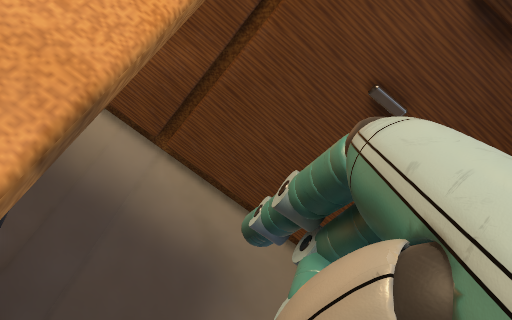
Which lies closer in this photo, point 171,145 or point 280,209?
point 280,209

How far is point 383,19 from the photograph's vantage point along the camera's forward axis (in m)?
1.17

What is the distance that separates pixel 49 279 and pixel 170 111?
61.4 cm

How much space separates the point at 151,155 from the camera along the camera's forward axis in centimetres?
165.2

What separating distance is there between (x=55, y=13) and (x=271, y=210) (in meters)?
0.22

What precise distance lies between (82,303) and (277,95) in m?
0.78

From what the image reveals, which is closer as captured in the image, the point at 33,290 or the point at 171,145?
the point at 33,290

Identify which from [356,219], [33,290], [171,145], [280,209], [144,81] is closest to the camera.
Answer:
[356,219]

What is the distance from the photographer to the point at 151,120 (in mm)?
1578

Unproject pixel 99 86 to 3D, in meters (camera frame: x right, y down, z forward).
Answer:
(-0.102, -0.048, 0.308)

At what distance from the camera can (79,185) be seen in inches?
56.11

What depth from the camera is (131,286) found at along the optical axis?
135.0cm

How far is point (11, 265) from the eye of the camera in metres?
1.19

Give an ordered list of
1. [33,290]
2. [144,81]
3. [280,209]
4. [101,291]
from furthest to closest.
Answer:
[144,81] > [101,291] > [33,290] > [280,209]

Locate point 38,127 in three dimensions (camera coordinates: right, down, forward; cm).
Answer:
(-12.1, -1.8, 26.3)

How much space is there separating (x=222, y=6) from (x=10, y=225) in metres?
0.81

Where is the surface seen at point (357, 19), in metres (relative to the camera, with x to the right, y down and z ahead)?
(0.254, -0.352, 1.188)

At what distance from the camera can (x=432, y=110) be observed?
1.29 m

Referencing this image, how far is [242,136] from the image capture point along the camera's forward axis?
1.52m

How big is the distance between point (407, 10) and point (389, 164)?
3.745 ft

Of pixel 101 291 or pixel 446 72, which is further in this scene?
pixel 101 291

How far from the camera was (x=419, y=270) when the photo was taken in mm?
84

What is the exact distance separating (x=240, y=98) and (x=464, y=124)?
0.64 metres
